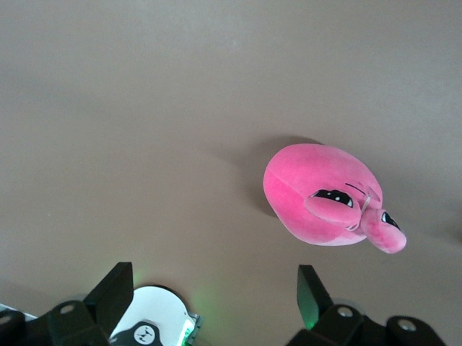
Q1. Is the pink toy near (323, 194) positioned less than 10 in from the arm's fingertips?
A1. Yep

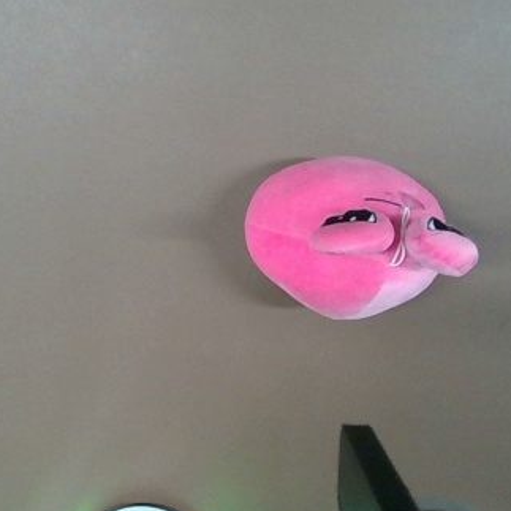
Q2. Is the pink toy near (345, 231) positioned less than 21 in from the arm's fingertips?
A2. Yep

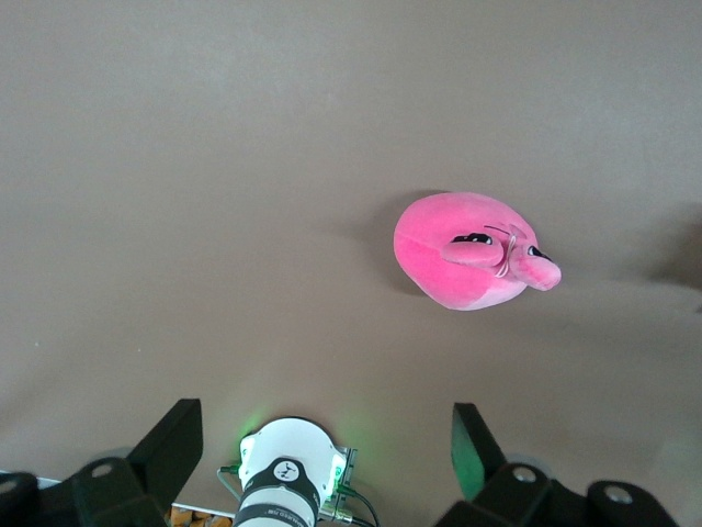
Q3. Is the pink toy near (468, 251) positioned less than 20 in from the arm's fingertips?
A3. Yep

